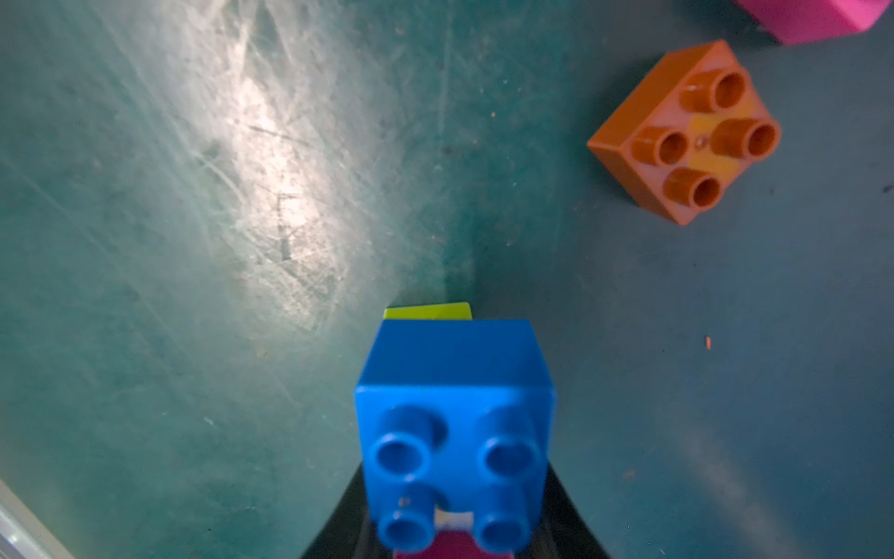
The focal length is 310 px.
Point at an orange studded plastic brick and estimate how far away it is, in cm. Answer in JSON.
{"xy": [687, 135], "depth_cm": 7.8}
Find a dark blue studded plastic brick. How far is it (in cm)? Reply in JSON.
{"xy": [455, 387], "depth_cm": 6.1}
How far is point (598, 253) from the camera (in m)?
0.113
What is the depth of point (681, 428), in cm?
15.0
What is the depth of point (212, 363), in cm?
12.0
